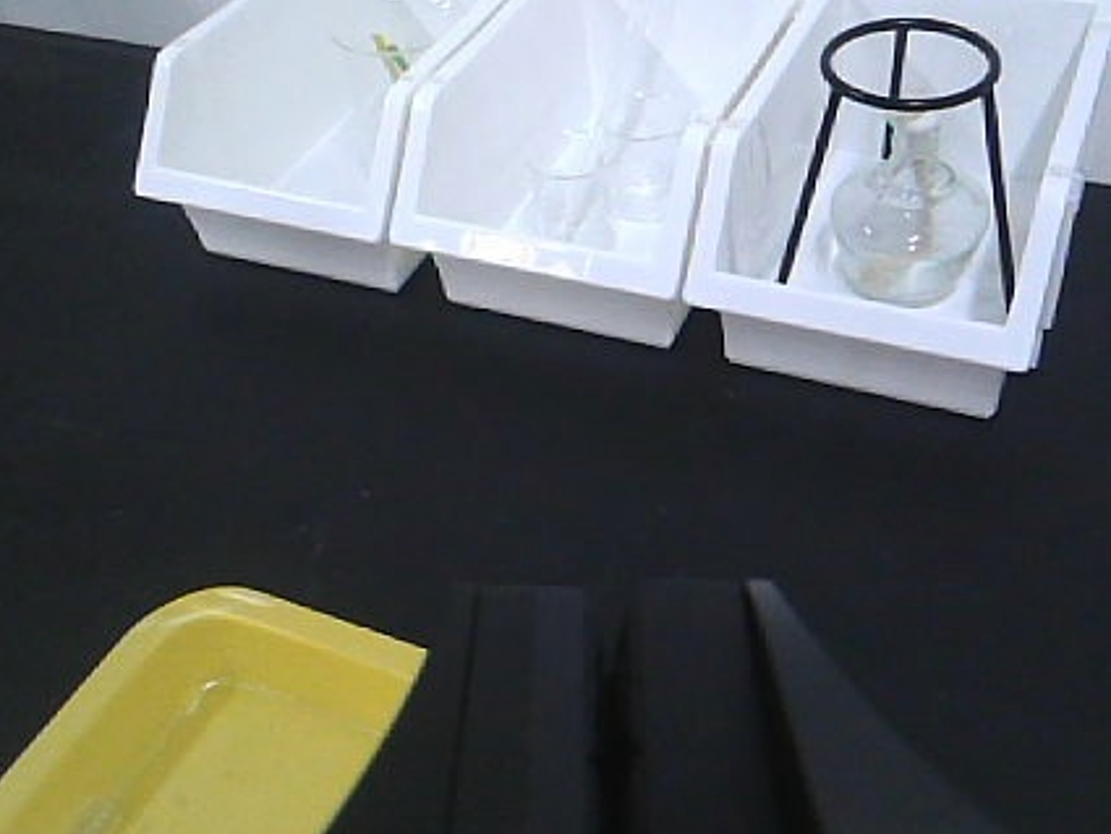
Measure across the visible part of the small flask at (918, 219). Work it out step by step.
Real size ≈ 7.1 cm
Opposite edges: (856, 172), (969, 257)
Apparent size = √((969 - 856)² + (257 - 172)²) = 141 px
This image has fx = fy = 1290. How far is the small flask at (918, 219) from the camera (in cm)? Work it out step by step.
Depth = focal length × real size / apparent size = 1290 × 7.1 / 141 = 65.0 cm
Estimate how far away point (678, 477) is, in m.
0.586
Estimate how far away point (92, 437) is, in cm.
63.8
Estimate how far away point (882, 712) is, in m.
0.488
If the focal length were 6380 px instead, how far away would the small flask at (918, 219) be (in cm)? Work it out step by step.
Depth = focal length × real size / apparent size = 6380 × 7.1 / 141 = 321.3 cm
